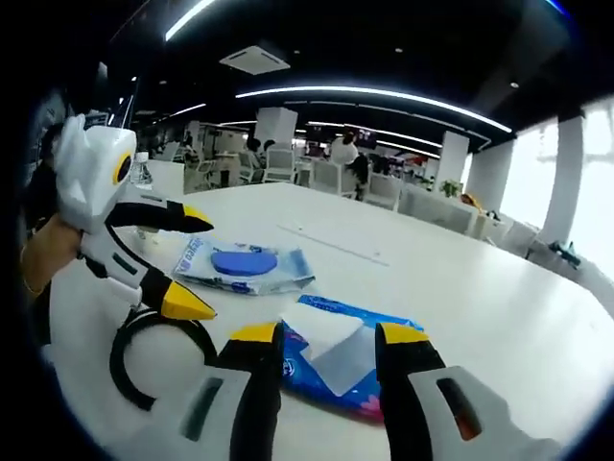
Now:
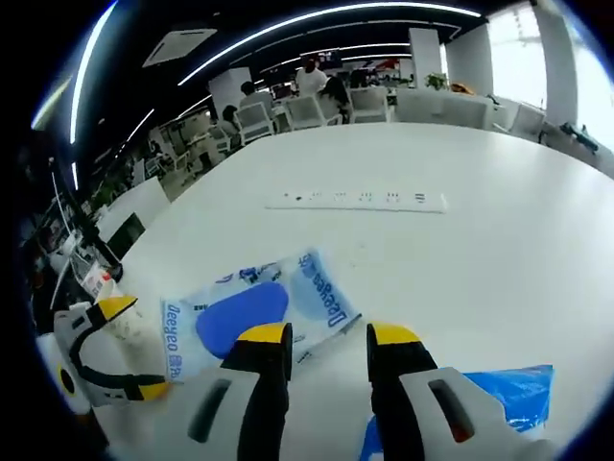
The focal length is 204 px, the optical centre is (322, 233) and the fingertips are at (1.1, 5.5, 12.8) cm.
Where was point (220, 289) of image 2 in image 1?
[234, 247]
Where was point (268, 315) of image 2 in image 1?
[262, 265]
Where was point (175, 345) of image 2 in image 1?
[190, 257]
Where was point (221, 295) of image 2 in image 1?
[233, 249]
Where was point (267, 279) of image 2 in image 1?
[267, 253]
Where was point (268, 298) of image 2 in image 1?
[264, 259]
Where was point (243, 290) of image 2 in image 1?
[249, 252]
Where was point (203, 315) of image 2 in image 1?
[217, 253]
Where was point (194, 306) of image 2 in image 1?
[213, 247]
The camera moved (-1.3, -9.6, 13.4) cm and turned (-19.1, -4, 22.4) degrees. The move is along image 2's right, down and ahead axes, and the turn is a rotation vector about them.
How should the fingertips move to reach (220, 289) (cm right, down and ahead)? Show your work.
Same point in image 1: (234, 247)
Lens distortion: significant, but it mostly cancels in the depth
Corrected for the turn = (234, 247) rotated by (19.1, 4, -22.4) degrees = (248, 210)
Shift in y = 210 - 289 = -79 px
Pixels from centre = 210 - 233 = -23 px
Depth = (focal length * move down - pixels from centre * move ahead) / shift = (204 * (-9.6) - (-23) * 13.4) / (-79) = (-1958.4 - (-308.2)) / (-79) = -1650.2 / (-79) = 20.9 cm
Right of the camera: about -11.9 cm
Down from the camera: about 6.6 cm
From the fingertips = (right, down, depth) - fingertips = (-11.9, 6.6, 20.9) - (1.1, 5.5, 12.8) = (-13.0, 1.1, 8.1) cm
Between the fingers? no
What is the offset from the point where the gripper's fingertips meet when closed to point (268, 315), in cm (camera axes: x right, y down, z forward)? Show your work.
Same point in image 1: (262, 265)
Lens distortion: small
Corrected for the turn = (262, 265) rotated by (19.1, 4, -22.4) degrees = (281, 215)
Shift in y = 215 - 315 = -100 px
Pixels from centre = 215 - 233 = -18 px
Depth = (focal length * move down - pixels from centre * move ahead) / shift = (204 * (-9.6) - (-18) * 13.4) / (-100) = (-1958.4 - (-241.2)) / (-100) = -1717.2 / (-100) = 17.2 cm
Right of the camera: about -5.0 cm
Down from the camera: about 7.6 cm
From the fingertips = (right, down, depth) - fingertips = (-5.0, 7.6, 17.2) - (1.1, 5.5, 12.8) = (-6.1, 2.1, 4.4) cm
Between the fingers? no
